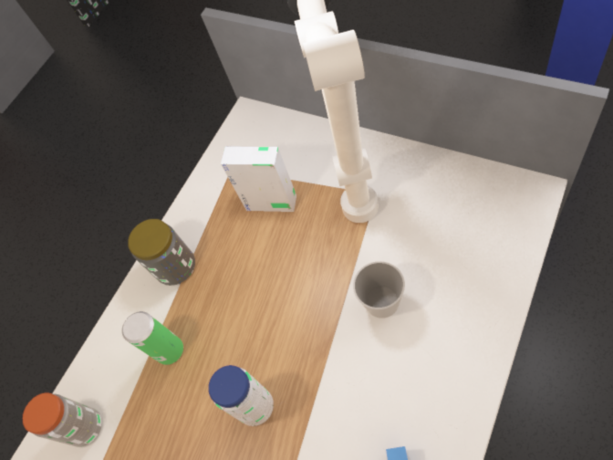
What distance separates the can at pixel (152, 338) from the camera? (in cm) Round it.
About 91 cm.
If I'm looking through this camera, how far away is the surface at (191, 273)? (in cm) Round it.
The camera is 108 cm from the surface at (191, 273).
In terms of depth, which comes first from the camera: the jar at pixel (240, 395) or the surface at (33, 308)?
The jar at pixel (240, 395), I think.
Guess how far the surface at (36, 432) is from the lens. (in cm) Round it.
86 cm, roughly.
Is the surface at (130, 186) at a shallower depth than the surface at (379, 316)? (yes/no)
no
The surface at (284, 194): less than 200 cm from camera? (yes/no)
yes
